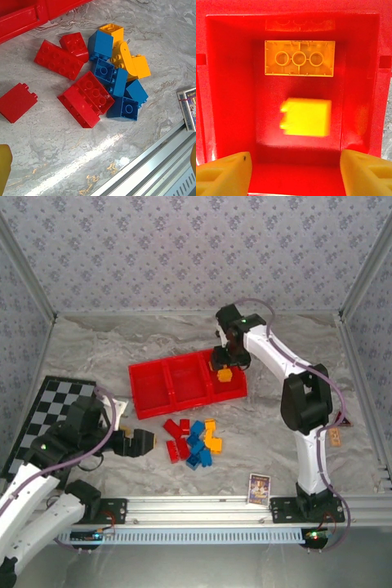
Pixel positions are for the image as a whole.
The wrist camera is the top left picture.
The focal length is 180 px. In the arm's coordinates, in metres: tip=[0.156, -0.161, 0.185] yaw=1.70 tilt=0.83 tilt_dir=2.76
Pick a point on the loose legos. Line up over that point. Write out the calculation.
Loose legos: pixel (104, 82)
Going straight down, the gripper lands at: (39, 141)
Error right in the picture ≈ 0.091 m
Error up in the picture ≈ 0.090 m
Picture right, in the arm's axes = (cos(yaw), sin(yaw)) = (cos(1.70), sin(1.70)) = (-0.129, 0.992)
Picture up, in the arm's axes = (-sin(yaw), cos(yaw)) = (-0.992, -0.129)
Move = error right × picture right + error up × picture up = 0.091 × (-0.129, 0.992) + 0.090 × (-0.992, -0.129) = (-0.101, 0.079) m
Goal = tip + move = (0.156, -0.161) + (-0.101, 0.079) = (0.055, -0.082) m
Distance to move = √((-0.101)² + 0.079²) = 0.128 m
Lined up before moving (within 0.02 m)? 0.128 ≥ 0.02, so no
